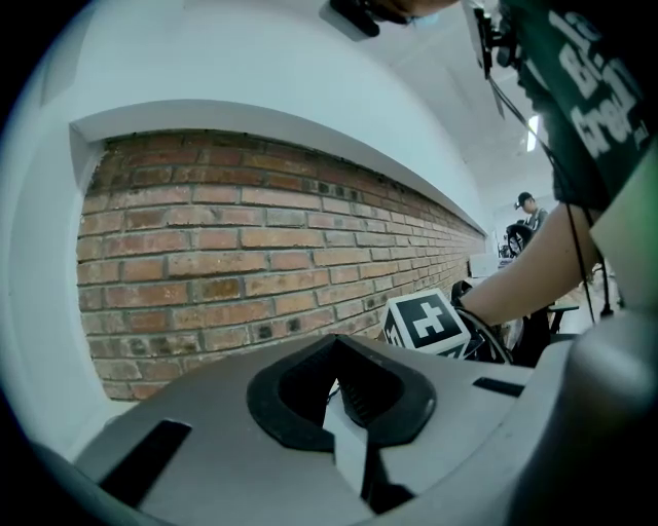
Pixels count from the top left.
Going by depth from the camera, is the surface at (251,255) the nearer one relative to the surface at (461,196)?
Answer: yes
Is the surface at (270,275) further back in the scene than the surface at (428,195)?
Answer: no
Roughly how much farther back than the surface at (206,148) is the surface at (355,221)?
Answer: ~253 mm
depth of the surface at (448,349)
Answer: ~110 mm
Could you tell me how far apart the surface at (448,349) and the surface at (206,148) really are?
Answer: ~628 mm
